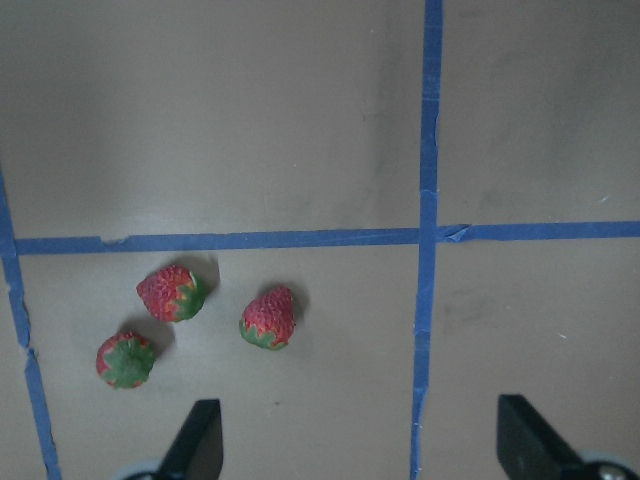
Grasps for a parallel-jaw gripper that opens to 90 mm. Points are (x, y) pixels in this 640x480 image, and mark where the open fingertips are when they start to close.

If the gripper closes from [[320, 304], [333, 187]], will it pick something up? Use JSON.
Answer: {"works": false, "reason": "misses"}

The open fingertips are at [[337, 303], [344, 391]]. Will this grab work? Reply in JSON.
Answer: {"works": false, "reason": "misses"}

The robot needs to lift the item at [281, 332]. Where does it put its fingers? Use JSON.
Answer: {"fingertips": [[223, 304], [312, 321]]}

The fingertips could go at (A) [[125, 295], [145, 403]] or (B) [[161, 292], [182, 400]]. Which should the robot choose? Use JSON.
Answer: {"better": "A", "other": "slips"}

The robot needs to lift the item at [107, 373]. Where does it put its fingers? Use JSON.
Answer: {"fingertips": [[94, 324], [172, 374]]}

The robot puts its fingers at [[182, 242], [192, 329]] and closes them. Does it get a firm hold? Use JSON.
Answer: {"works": true}

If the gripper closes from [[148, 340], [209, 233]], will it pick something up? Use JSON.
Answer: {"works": false, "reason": "blocked"}

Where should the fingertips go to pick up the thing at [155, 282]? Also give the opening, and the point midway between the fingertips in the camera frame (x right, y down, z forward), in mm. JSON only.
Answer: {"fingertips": [[169, 245], [175, 327]], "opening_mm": 50, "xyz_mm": [-86, 26, 268]}

